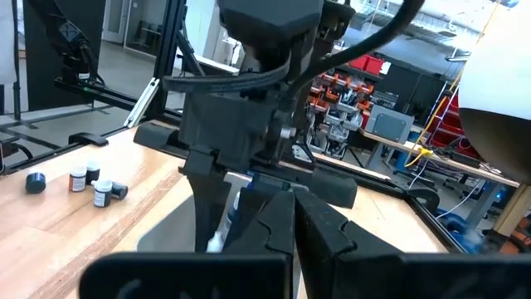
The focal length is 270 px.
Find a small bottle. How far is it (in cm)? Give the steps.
Location: (78, 174)
Edges: (76, 191), (78, 166)
Size in pixels = sqrt((78 - 76)^2 + (191 - 166)^2) = 25 px
Actual size: about 3.4 cm
Depth = focal length * actual size / size in pixels = 270 * 3.4 / 25 = 36.7 cm
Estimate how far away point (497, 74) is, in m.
0.232
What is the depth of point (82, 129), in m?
2.481
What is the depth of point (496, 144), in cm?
24.7
